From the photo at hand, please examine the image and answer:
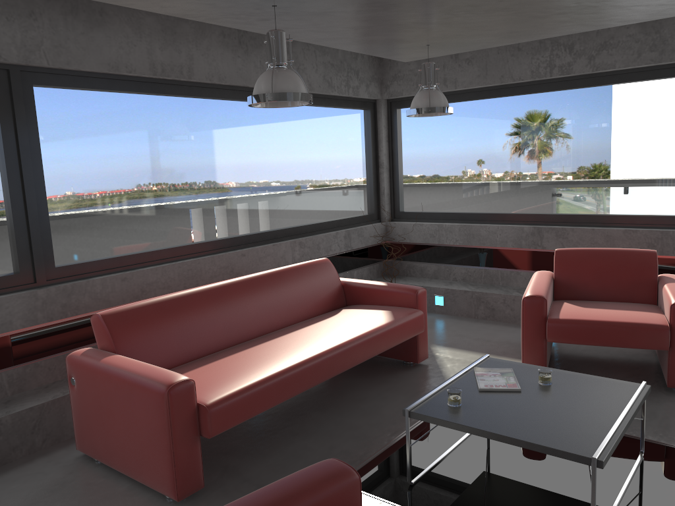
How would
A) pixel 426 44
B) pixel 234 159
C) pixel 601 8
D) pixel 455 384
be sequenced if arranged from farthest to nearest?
pixel 234 159 > pixel 426 44 > pixel 601 8 > pixel 455 384

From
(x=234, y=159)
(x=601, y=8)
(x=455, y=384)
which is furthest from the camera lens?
(x=234, y=159)

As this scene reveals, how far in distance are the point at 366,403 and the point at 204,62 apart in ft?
10.2

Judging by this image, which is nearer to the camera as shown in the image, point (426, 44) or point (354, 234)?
point (426, 44)

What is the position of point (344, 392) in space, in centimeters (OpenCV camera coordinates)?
(5, 106, 443)

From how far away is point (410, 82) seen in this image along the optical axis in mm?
6770

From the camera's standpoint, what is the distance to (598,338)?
4180mm

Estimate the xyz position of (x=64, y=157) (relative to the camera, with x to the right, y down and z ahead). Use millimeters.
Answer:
(-1968, -691, 4211)

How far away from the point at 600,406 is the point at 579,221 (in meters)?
3.36

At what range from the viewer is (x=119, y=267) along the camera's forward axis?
4523 mm

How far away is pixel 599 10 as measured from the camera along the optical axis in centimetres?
390

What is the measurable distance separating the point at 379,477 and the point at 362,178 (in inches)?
174

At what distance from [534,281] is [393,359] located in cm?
137

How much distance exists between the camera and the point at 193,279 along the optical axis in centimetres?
499

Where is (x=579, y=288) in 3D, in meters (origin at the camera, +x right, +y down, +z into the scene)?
(2.05, 0.30, 4.95)

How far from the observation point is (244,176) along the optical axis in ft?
18.3

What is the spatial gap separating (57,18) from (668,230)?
17.5 feet

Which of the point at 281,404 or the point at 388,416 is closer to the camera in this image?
the point at 388,416

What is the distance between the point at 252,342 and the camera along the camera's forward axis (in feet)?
13.5

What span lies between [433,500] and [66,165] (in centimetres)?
334

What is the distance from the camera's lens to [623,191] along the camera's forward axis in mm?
5720

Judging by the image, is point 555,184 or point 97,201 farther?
point 555,184

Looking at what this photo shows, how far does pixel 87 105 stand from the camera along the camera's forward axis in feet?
14.2
